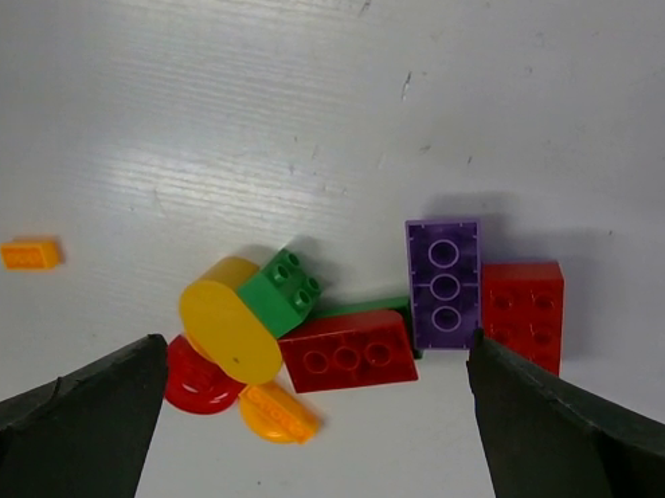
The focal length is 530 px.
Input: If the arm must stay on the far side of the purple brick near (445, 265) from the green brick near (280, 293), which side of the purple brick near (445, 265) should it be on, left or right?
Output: right
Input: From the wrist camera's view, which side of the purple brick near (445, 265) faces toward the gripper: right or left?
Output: left
